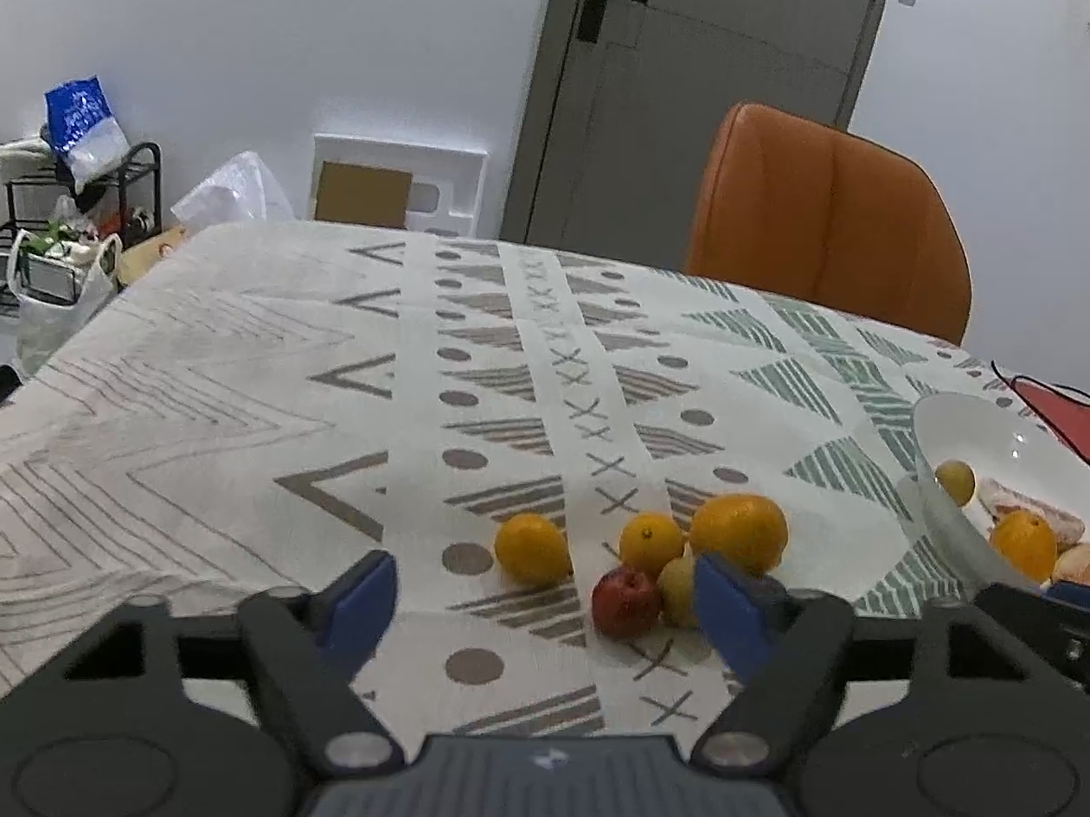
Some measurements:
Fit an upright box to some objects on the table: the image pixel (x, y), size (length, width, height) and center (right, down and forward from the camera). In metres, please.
red fruit: [626, 603]; [0.023, 0.017, 0.016]; [0.027, 0.067, 0.211] m

